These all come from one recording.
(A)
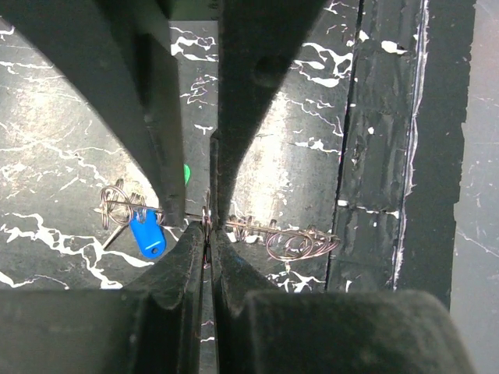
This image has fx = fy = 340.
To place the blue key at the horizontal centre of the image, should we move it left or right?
right
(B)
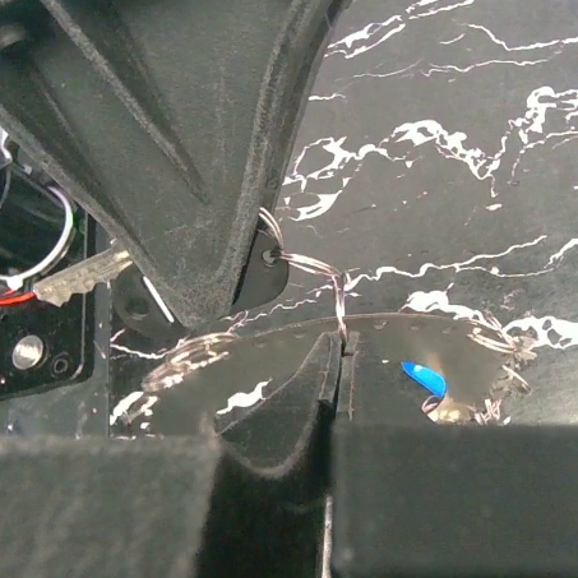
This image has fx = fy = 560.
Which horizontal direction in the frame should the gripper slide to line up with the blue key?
right
